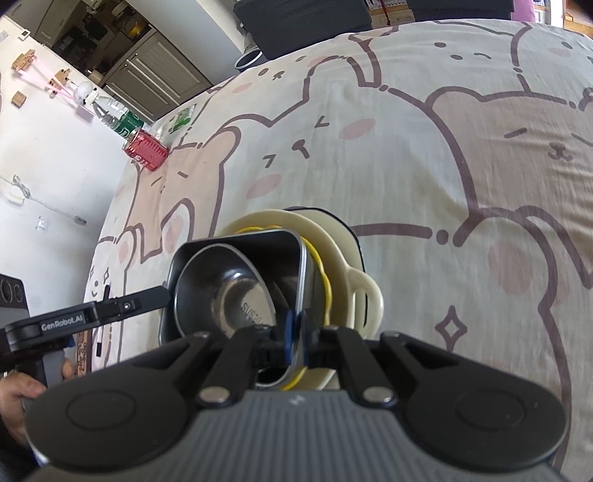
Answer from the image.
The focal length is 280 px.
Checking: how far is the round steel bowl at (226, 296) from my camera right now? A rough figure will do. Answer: approx. 0.22 metres
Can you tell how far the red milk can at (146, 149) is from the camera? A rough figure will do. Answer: approx. 0.50 metres
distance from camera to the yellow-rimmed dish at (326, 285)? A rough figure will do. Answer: approx. 0.19 metres
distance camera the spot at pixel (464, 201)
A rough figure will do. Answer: approx. 0.24 metres
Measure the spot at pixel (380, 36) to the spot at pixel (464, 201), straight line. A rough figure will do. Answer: approx. 0.38 metres
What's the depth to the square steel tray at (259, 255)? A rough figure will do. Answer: approx. 0.20 metres
